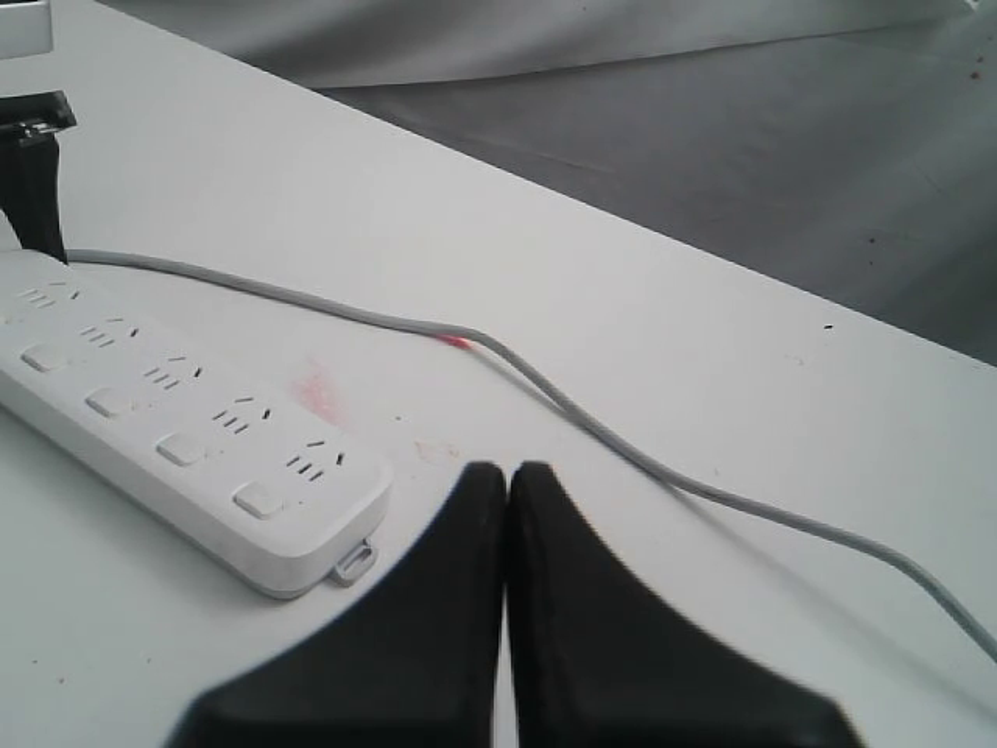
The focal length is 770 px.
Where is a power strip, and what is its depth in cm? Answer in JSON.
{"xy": [251, 476], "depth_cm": 30.7}
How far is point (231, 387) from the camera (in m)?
0.350
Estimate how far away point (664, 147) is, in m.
1.168
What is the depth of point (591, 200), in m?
1.250
